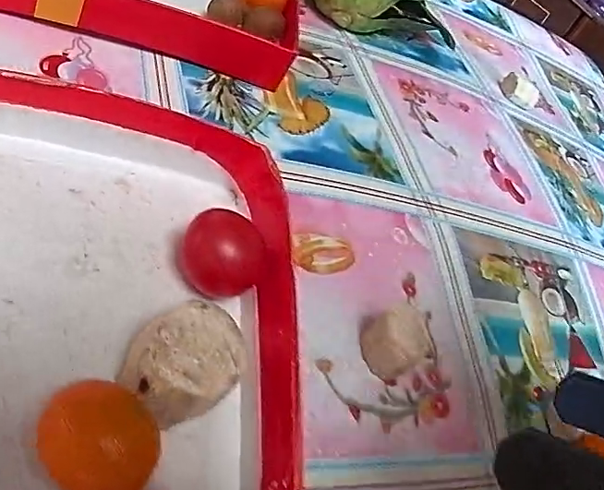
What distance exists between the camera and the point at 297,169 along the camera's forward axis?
288 mm

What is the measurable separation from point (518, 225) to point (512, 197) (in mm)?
27

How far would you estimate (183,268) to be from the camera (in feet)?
0.704

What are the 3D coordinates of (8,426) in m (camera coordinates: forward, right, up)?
(0.146, -0.086, -0.053)

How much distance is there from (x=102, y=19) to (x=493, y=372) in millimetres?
268

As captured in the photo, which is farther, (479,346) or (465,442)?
(479,346)

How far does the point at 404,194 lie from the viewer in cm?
31.7

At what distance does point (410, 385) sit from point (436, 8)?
44.6 centimetres

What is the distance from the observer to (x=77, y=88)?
0.672ft

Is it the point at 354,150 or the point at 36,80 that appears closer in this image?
the point at 36,80

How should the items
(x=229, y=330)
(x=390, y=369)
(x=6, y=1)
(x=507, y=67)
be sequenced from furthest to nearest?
(x=507, y=67)
(x=6, y=1)
(x=390, y=369)
(x=229, y=330)

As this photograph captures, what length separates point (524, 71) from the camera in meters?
0.573

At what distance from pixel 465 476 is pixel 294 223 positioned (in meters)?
0.136

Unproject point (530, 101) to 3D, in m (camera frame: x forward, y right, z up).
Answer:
(0.486, 0.217, 0.137)

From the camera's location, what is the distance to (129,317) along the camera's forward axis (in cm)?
18.9

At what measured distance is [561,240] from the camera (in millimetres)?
384

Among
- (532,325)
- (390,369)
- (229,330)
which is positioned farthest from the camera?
(532,325)

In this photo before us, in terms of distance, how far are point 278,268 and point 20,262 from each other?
93mm

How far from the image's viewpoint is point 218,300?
213 mm

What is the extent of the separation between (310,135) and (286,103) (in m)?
0.025

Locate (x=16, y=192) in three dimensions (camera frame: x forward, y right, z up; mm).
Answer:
(196, -106, 23)

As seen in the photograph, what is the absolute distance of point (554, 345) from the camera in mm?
314

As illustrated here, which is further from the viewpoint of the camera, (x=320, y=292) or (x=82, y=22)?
(x=82, y=22)
